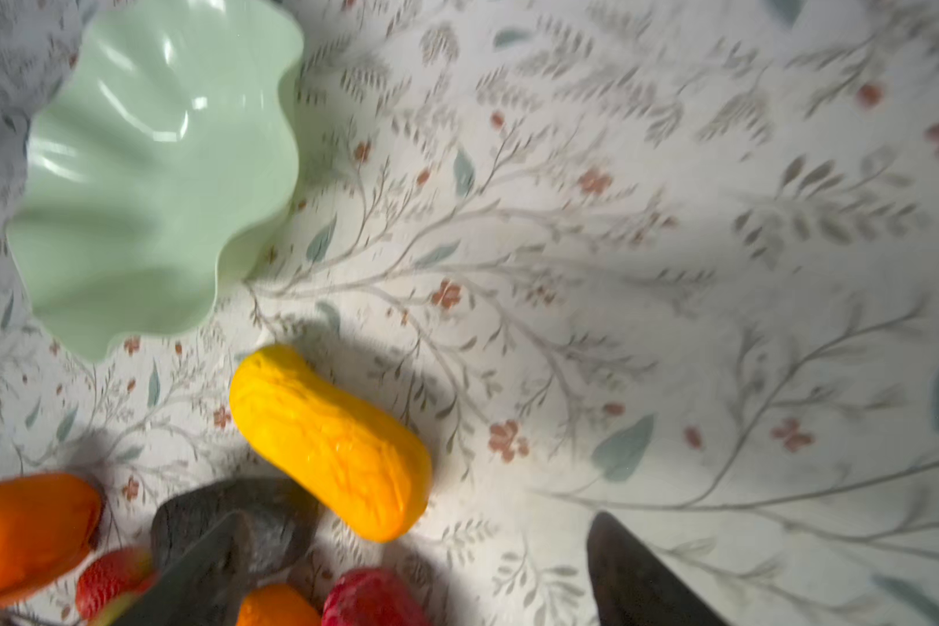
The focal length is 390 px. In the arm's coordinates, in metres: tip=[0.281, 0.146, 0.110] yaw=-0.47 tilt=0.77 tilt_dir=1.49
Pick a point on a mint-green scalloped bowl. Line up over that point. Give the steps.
Mint-green scalloped bowl: pixel (148, 218)
Where the gripper would land: (492, 474)
Gap right in the image ≈ -0.249 m
Gap up in the image ≈ 0.161 m
Image right, in the arm's axes = (cos(yaw), sin(yaw)) = (cos(-0.47), sin(-0.47)) = (0.892, -0.453)
Image up, in the arm's axes = (-sin(yaw), cos(yaw)) = (0.453, 0.892)
Move = gap right × image right + gap up × image up = -0.249 × (0.892, -0.453) + 0.161 × (0.453, 0.892) = (-0.149, 0.256) m
New position = tip + move = (0.281, 0.146) + (-0.149, 0.256) = (0.132, 0.402) m
Distance to move = √((-0.149)² + 0.256²) = 0.296 m
Lined up before moving (within 0.02 m)? 0.296 ≥ 0.02, so no
